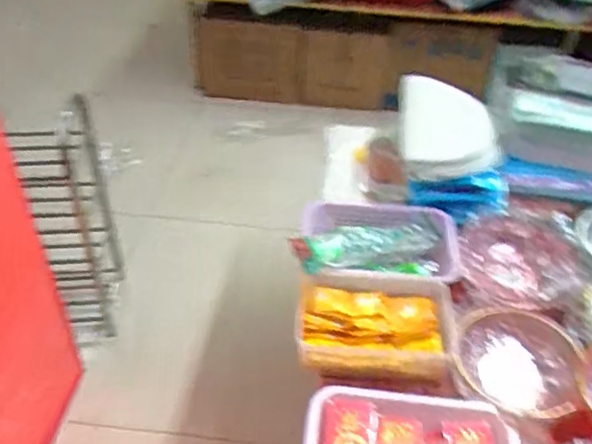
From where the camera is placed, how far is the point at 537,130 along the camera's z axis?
1.410 metres

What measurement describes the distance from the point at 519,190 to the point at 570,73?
345 mm

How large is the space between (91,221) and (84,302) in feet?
0.809

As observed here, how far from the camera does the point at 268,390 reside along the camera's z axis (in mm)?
1577

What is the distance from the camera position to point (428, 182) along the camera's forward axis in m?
1.336

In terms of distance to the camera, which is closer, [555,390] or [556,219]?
[555,390]

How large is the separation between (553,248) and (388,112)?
1.585m

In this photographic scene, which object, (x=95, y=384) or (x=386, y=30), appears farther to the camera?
(x=386, y=30)

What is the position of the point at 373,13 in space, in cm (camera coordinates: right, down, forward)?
(34.3, -91.9, 272.3)

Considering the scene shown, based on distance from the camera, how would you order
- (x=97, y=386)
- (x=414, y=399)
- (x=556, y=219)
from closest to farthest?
(x=414, y=399) < (x=556, y=219) < (x=97, y=386)

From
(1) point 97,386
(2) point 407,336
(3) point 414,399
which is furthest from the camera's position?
(1) point 97,386

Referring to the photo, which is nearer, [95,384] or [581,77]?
[581,77]

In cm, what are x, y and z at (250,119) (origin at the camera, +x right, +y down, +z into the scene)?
(-18.8, -42.8, 258.9)

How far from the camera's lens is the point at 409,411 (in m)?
0.974

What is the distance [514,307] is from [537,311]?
4.7cm

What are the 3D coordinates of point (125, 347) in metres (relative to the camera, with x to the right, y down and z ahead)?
(-0.513, 0.378, 1.894)

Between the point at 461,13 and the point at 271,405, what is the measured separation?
1838 millimetres

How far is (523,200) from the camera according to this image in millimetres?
1367

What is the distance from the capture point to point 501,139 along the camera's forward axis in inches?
55.59

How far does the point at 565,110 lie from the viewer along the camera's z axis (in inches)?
55.38

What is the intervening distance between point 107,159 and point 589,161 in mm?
1908

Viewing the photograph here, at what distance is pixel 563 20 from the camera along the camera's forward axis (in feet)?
8.417

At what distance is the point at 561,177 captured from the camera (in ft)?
4.588
